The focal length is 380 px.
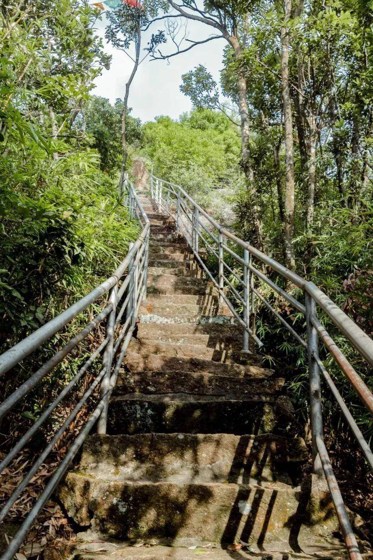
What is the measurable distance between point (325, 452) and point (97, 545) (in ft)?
3.11

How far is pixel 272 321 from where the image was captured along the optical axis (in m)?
4.81

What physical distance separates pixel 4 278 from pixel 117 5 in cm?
825

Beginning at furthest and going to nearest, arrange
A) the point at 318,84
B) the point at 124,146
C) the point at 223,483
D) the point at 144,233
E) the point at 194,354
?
1. the point at 124,146
2. the point at 318,84
3. the point at 144,233
4. the point at 194,354
5. the point at 223,483

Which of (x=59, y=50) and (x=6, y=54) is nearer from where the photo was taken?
(x=6, y=54)

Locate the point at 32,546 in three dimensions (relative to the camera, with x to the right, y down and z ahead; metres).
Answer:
(-0.59, 1.02, 1.47)

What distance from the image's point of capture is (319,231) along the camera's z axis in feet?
16.2

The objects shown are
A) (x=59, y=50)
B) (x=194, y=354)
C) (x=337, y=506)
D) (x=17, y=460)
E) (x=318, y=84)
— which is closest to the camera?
(x=337, y=506)

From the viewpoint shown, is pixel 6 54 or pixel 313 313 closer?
pixel 313 313

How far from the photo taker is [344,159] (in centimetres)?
567

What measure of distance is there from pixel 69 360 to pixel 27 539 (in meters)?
1.48

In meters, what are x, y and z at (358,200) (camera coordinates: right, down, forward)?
(2.01, -0.93, 4.46)

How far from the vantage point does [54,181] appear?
286 centimetres

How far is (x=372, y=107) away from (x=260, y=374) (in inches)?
169

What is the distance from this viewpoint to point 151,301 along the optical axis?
4.31m

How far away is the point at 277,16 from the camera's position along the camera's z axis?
206 inches

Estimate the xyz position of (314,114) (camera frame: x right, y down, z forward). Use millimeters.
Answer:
(1886, -2438, 5629)

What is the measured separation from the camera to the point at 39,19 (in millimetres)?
4070

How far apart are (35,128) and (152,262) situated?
347cm

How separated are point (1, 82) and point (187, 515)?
250cm

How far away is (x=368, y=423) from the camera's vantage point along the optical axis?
2610 mm

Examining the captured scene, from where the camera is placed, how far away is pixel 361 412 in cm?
292
